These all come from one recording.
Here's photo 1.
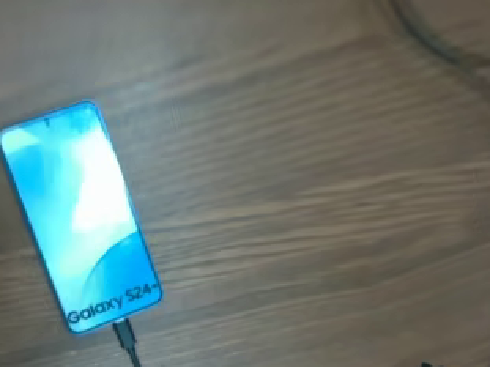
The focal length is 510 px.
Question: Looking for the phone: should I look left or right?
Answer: Left.

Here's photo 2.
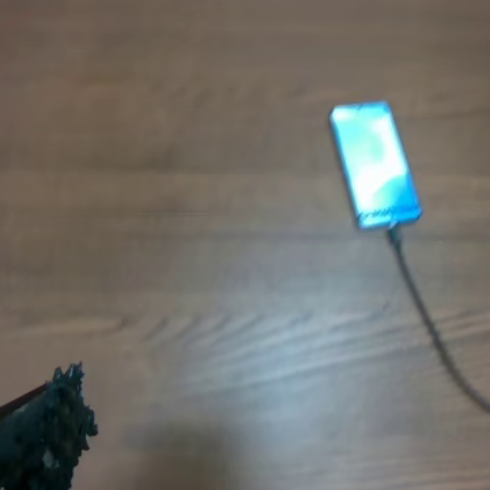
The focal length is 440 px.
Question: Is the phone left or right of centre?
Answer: Right.

